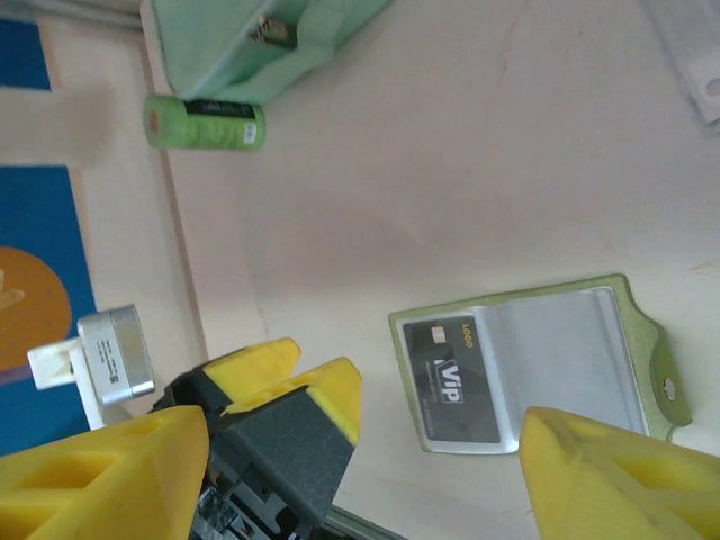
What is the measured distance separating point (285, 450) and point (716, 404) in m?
0.203

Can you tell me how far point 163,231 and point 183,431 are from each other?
0.695 m

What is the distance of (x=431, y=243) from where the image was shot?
0.322 metres

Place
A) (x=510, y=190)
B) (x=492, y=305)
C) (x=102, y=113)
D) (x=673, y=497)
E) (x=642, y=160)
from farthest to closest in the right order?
(x=102, y=113) > (x=492, y=305) > (x=510, y=190) > (x=642, y=160) > (x=673, y=497)

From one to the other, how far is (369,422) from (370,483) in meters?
0.065

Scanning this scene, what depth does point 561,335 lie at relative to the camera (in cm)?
25.8

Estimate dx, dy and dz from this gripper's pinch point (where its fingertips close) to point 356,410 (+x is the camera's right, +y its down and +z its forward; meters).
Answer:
(-0.002, 0.030, 0.108)

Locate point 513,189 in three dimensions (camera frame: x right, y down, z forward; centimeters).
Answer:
(9.5, -4.9, 26.9)

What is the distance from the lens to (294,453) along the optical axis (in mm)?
181

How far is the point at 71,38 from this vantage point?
25.96 inches

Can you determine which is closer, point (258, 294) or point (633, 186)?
point (633, 186)

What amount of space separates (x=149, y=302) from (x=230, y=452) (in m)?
0.578

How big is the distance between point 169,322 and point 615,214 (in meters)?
0.651

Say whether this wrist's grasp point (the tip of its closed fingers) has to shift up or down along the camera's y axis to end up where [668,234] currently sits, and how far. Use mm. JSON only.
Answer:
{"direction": "up", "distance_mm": 51}

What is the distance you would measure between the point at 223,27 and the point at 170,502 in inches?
13.31

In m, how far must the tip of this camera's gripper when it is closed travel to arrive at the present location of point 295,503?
0.111

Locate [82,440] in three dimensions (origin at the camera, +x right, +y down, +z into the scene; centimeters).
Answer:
(-4.7, 2.9, 7.5)

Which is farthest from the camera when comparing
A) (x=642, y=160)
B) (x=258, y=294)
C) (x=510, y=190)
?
(x=258, y=294)

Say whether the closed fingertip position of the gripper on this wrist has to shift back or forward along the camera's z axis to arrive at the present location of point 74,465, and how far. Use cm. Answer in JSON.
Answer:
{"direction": "back", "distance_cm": 2.1}

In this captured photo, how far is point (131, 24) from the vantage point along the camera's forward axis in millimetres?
698

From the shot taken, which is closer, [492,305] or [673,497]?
[673,497]

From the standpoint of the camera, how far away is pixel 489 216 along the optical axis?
283 millimetres

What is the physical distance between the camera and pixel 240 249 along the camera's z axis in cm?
54.8

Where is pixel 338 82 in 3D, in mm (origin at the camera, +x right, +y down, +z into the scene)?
(-17, -157, 369)

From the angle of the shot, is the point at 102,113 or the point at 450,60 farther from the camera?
the point at 102,113

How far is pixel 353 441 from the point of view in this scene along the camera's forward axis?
0.193 m

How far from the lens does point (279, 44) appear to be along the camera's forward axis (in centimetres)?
31.5
